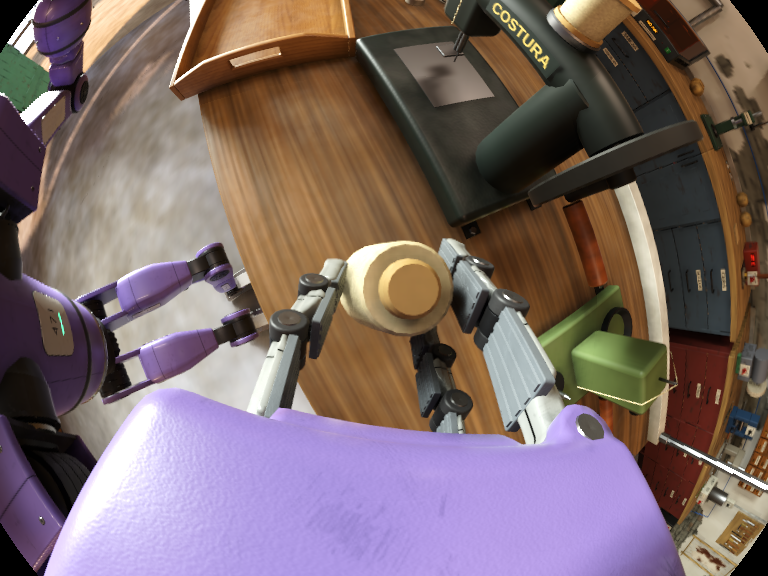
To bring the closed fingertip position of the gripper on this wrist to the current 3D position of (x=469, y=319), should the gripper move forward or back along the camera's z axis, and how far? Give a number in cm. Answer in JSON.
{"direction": "back", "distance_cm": 4.9}

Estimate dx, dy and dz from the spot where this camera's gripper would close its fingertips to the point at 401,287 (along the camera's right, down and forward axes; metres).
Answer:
(0.005, -0.007, -0.059)

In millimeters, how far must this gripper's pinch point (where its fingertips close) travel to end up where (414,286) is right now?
59

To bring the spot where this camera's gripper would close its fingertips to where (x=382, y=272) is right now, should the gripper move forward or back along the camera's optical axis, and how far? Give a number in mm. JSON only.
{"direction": "back", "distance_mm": 49}

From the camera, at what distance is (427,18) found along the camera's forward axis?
329 millimetres

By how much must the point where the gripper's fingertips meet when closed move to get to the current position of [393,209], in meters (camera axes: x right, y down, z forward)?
(0.011, -0.106, 0.184)

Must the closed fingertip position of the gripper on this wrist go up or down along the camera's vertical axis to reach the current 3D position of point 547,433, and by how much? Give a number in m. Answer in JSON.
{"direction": "down", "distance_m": 0.022}

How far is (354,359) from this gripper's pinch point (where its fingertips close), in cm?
20.5

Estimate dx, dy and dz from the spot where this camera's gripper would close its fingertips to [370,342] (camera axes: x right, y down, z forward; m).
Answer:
(-0.018, 0.060, 0.185)

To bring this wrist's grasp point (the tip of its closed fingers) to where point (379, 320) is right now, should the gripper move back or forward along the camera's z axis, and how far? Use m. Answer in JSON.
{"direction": "back", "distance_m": 0.049}

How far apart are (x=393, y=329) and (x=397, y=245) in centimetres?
3.1

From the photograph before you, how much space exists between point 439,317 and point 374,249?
41 mm

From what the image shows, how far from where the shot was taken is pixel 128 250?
1.061 meters

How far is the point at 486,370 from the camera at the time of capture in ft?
1.137

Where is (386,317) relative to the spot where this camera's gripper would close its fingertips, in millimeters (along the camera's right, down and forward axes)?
(0, 3, -49)

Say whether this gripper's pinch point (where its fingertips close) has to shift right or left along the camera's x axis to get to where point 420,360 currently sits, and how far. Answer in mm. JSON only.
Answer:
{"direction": "right", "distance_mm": 20}

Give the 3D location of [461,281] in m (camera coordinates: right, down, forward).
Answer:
(0.033, -0.003, 0.112)

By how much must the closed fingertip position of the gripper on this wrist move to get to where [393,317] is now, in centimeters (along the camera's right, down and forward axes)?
(0.2, 0.3, -4.9)

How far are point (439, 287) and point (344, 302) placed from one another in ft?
0.342

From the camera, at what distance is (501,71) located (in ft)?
1.123
